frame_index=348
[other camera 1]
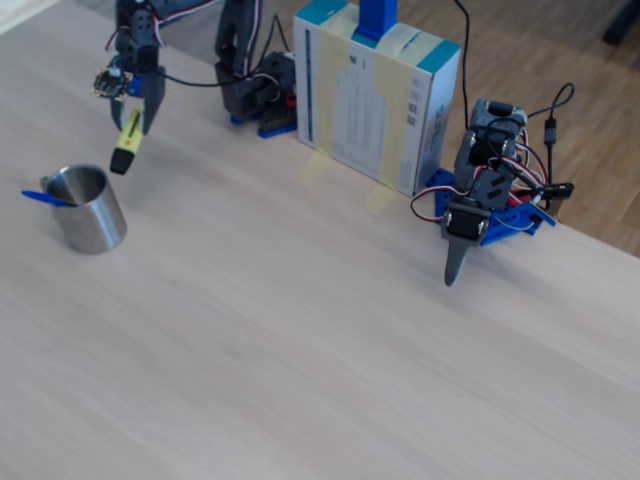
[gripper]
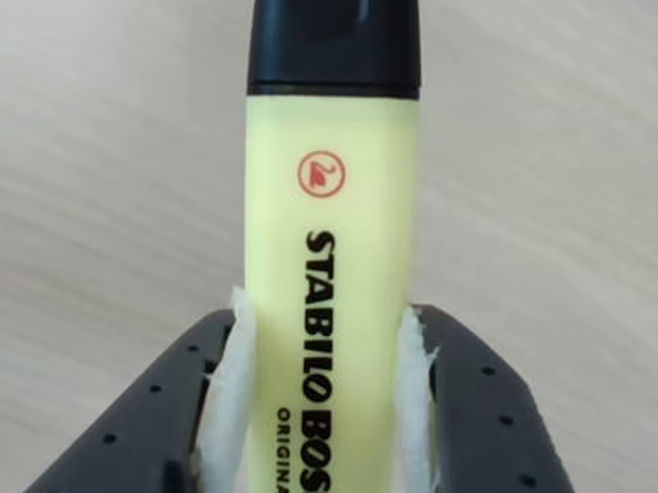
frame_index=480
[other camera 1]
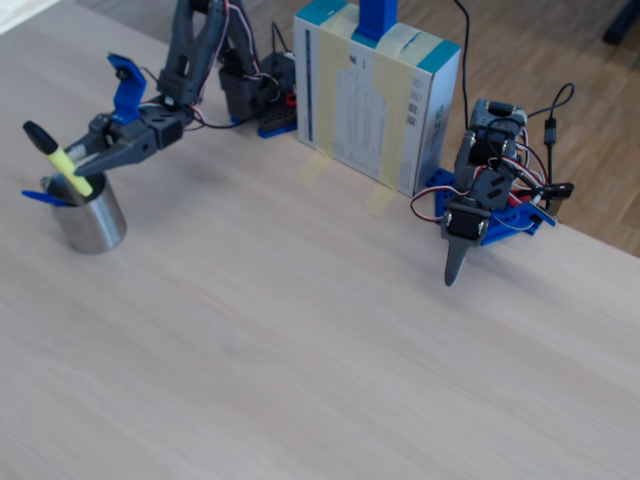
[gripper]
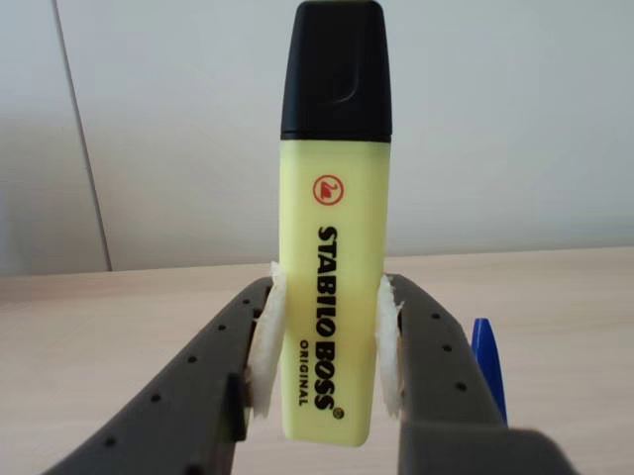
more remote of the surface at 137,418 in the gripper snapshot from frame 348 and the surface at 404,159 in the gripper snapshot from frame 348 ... The surface at 404,159 in the gripper snapshot from frame 348.
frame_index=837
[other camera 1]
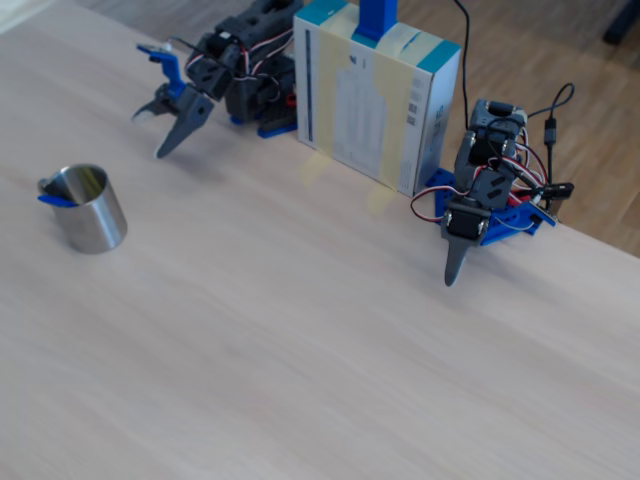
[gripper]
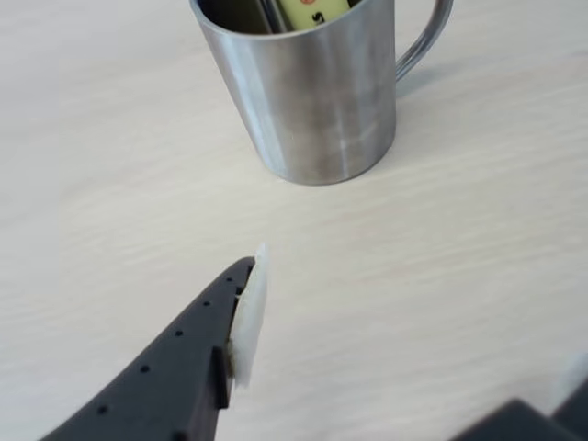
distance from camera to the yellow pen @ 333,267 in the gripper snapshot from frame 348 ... 111 millimetres.
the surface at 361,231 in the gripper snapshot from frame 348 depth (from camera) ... 110 millimetres.
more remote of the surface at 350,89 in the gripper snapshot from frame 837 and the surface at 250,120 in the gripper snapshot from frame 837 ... The surface at 250,120 in the gripper snapshot from frame 837.
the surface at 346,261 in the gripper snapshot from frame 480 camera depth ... 114 millimetres.
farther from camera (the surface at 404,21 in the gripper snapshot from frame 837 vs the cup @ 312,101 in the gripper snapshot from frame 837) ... The surface at 404,21 in the gripper snapshot from frame 837.
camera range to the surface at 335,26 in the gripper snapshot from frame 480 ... 104 millimetres.
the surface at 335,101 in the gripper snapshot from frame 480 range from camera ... 106 millimetres.
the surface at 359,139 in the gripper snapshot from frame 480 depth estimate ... 106 millimetres.
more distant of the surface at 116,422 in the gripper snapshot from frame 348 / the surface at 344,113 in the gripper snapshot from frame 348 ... The surface at 344,113 in the gripper snapshot from frame 348.
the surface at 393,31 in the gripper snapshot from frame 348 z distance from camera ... 107 millimetres.
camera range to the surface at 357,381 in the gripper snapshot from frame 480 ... 122 millimetres.
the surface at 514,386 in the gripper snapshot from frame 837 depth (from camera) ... 153 millimetres.
